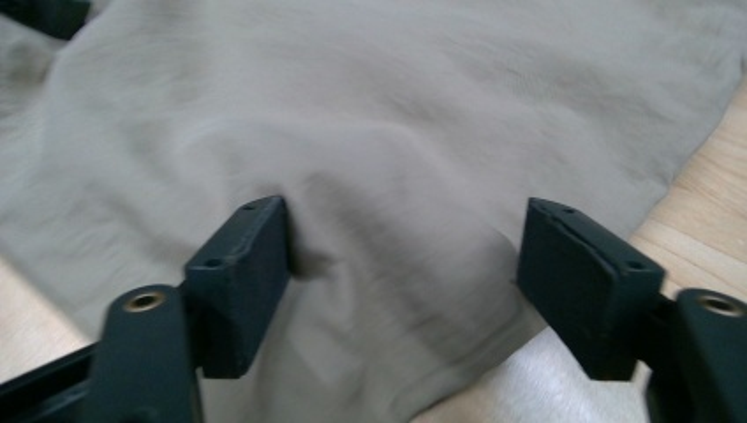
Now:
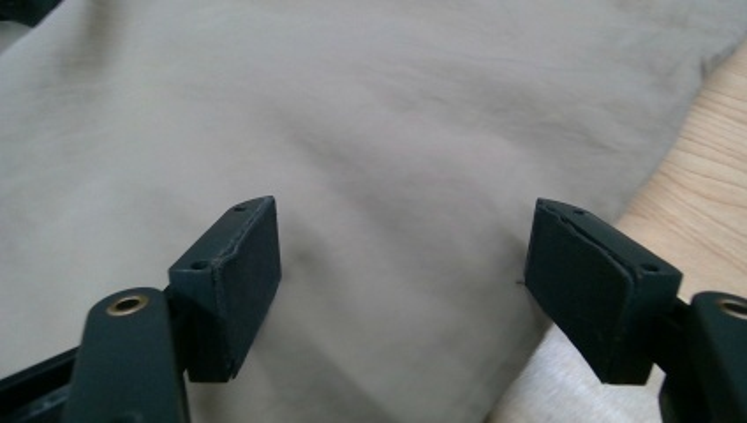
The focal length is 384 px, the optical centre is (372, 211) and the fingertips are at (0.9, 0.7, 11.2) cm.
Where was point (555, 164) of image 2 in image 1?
[618, 132]
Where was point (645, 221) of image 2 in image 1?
[688, 192]
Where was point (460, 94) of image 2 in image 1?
[532, 68]
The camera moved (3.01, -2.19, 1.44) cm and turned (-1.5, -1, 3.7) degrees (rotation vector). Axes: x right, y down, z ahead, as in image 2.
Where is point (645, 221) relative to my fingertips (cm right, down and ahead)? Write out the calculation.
Match in image 1: (688, 192)
Lens distortion: small
Without the rotation = (688, 192) rotated by (1.5, 1, -3.7) degrees = (698, 161)
Shift in y = 161 - 221 = -60 px
Pixels from centre = 161 - 211 = -50 px
Depth = (focal length × move down - pixels from centre × move ahead) / shift = (384 × (-2.19) - (-50) × 1.44) / (-60) = (-840.96 - (-72)) / (-60) = -768.96 / (-60) = 12.8 cm
Right of the camera = (x - centre x) × depth / focal length = (645 - 372) × 12.8 / 384 = 9.1 cm
Down from the camera = (y - centre y) × depth / focal length = (221 - 211) × 12.8 / 384 = 0.3 cm
From the fingertips = (right, down, depth) - fingertips = (9.1, 0.3, 12.8) - (0.9, 0.7, 11.2) = (8.2, -0.4, 1.6) cm
Between the fingers? no
